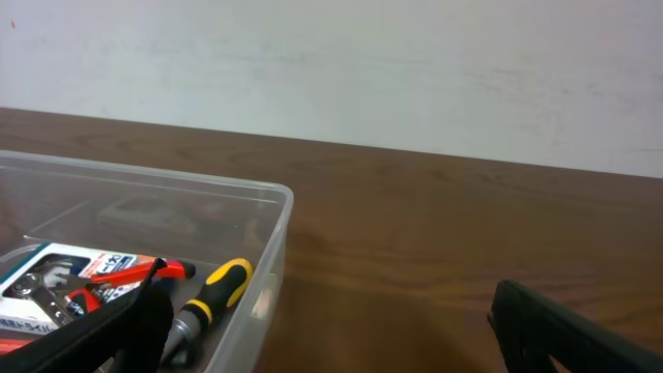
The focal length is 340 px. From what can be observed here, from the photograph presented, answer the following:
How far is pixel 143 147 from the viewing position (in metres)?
0.561

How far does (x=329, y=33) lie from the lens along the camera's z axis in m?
0.534

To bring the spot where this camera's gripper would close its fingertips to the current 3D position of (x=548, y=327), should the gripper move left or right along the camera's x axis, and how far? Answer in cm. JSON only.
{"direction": "right", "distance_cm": 4.8}

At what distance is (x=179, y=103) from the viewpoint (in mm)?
638

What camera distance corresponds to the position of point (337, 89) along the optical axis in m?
0.576

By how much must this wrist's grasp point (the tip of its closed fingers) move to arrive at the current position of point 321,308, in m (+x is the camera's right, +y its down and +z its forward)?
(-0.006, 0.076, 0.207)

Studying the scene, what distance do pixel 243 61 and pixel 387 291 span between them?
0.455 metres

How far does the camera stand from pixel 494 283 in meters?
0.338

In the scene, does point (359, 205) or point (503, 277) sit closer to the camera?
point (503, 277)

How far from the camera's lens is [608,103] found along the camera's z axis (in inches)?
20.42

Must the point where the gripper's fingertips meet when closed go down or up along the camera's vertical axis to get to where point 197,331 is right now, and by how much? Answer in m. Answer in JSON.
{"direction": "down", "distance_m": 0.076}

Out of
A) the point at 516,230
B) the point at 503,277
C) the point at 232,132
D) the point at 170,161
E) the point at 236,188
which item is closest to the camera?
the point at 236,188

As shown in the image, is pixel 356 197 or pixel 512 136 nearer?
pixel 356 197

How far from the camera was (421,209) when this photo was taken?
44.6 cm

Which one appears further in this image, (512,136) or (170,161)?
(512,136)

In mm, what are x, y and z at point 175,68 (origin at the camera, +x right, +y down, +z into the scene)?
(-277, -211, 605)

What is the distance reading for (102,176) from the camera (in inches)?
12.27

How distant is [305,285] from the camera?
32.3 cm

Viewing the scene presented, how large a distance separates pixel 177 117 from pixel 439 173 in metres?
0.499

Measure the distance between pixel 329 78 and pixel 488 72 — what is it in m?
0.253

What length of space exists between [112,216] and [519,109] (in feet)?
1.938

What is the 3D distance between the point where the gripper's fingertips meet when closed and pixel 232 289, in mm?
211

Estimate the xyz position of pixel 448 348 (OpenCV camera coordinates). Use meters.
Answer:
(0.098, 0.134, 0.274)

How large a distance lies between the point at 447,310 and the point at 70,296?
0.319m

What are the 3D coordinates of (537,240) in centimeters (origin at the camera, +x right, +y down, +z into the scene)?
(25.1, 6.7, 40.2)

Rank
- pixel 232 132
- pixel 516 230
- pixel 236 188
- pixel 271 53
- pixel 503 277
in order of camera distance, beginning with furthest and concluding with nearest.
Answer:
pixel 232 132 > pixel 271 53 > pixel 516 230 > pixel 503 277 > pixel 236 188

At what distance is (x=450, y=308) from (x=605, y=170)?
18.39 inches
